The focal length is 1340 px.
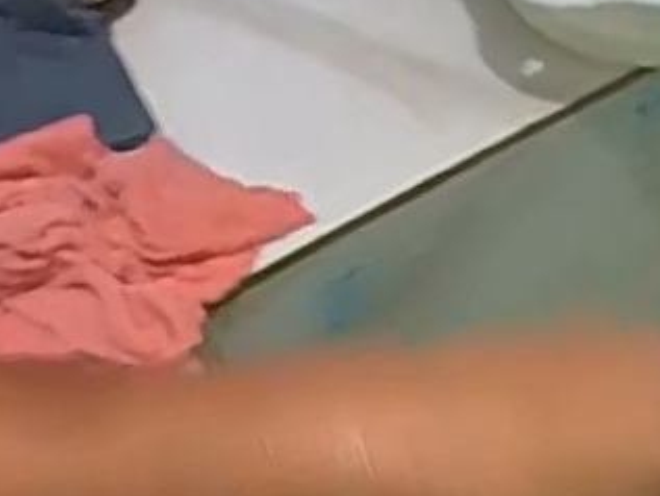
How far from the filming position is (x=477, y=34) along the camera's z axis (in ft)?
2.18

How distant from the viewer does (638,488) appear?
346 mm

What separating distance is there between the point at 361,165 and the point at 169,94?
0.365 feet

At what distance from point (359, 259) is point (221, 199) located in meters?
0.07

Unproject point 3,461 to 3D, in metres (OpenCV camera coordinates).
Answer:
(-0.080, 0.052, 0.341)

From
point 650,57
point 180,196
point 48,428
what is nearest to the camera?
point 48,428

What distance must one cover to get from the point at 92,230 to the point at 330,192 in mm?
104

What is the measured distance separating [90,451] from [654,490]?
0.14 meters

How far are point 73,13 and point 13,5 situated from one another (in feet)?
0.10

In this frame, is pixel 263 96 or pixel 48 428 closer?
pixel 48 428

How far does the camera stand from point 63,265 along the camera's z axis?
21.89 inches

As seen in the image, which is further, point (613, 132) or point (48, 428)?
point (613, 132)

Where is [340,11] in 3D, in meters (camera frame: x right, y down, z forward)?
(0.005, -0.120, 0.677)

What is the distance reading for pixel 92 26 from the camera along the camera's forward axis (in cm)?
65.7

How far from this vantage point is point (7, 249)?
551 millimetres

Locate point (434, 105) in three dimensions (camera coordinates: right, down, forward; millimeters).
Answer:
(49, -68, 634)

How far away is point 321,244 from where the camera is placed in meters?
0.60

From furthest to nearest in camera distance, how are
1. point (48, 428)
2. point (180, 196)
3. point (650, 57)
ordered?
point (650, 57)
point (180, 196)
point (48, 428)

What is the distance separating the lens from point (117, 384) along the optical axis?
0.34 meters

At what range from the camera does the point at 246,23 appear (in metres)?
0.68

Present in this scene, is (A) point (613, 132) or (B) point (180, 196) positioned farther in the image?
(A) point (613, 132)

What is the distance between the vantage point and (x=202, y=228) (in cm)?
58.1

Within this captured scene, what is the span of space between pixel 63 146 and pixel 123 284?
82mm
